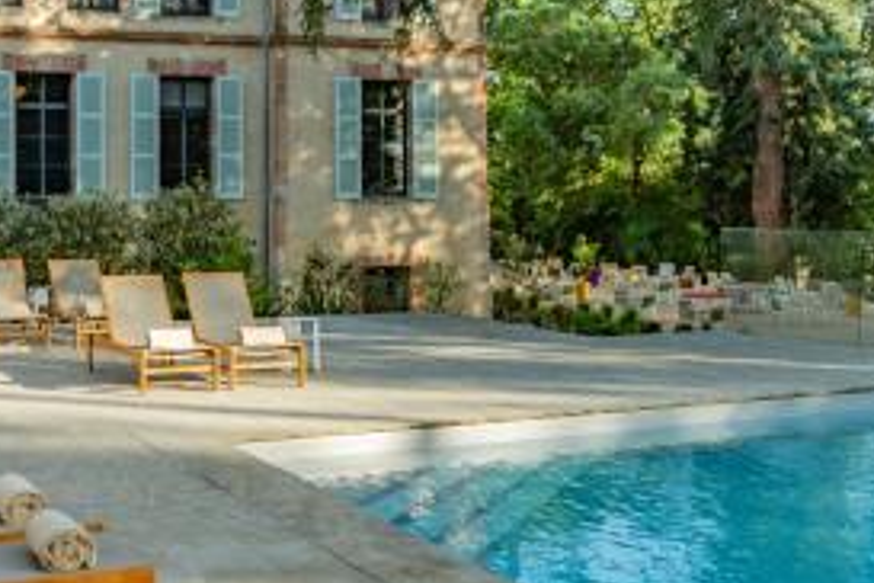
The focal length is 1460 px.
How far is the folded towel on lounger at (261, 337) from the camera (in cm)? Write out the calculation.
Opposite edges: (241, 336), (287, 336)
Physical size ≈ 37.8 cm
Apparent size = 287 − 241 = 46 px
Depth = focal length × physical size ÷ apparent size = 1460 × 37.8 ÷ 46 = 1199.7 cm
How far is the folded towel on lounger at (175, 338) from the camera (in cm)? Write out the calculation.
Opposite edges: (148, 340), (194, 337)
Physical size ≈ 36.7 cm
Apparent size = √((194 − 148)² + (340 − 337)²) = 46 px
Depth = focal length × physical size ÷ apparent size = 1460 × 36.7 ÷ 46 = 1164.8 cm
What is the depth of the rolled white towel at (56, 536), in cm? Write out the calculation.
Opposite edges: (24, 540), (97, 540)
Physical size ≈ 24.0 cm
Apparent size = 97 − 24 = 73 px
Depth = focal length × physical size ÷ apparent size = 1460 × 24.0 ÷ 73 = 480.0 cm
